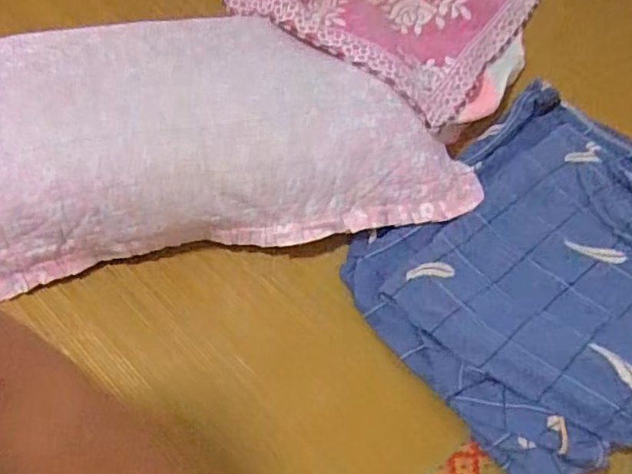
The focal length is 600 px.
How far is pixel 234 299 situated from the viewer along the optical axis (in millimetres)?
549

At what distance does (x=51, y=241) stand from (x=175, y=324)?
13.5cm

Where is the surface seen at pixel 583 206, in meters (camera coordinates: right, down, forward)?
(0.253, -0.028, 0.642)

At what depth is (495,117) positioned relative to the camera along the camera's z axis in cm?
69.1

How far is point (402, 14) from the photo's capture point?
76.1cm

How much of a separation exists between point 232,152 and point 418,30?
1.079 feet

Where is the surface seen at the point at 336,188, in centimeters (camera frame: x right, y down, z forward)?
(1.6, -4.5, 57.5)

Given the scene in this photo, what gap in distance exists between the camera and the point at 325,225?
57.7cm

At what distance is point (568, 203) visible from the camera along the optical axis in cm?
64.4

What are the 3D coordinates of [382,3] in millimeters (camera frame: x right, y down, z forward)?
(74, -283, 768)

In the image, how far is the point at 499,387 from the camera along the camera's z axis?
519mm

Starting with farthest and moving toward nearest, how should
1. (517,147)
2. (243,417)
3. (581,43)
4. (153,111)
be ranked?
1. (581,43)
2. (517,147)
3. (153,111)
4. (243,417)

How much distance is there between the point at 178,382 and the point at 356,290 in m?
0.184

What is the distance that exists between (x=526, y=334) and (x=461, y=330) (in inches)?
2.09

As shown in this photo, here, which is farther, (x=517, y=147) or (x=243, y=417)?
(x=517, y=147)

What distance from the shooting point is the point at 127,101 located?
1.834ft

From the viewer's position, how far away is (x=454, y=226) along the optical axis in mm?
607

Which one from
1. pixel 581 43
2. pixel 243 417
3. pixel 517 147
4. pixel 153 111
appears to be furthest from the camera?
pixel 581 43

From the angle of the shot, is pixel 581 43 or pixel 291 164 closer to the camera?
pixel 291 164

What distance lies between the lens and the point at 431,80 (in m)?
0.677

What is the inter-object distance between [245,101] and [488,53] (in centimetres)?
32.0

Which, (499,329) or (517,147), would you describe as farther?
(517,147)

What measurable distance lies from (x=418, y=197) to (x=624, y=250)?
0.191 metres
